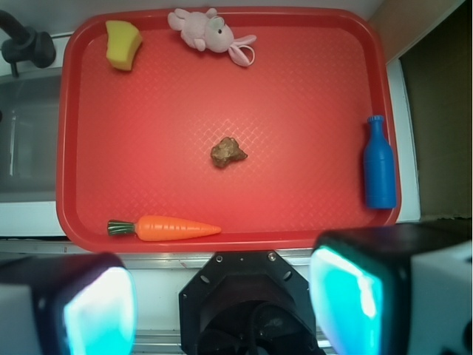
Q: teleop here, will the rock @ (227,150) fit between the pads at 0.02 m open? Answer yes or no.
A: No.
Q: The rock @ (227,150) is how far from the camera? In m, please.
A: Approx. 0.296 m.
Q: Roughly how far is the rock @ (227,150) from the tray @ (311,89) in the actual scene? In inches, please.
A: Approx. 5.6 in.
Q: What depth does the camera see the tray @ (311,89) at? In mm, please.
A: Approx. 318 mm.
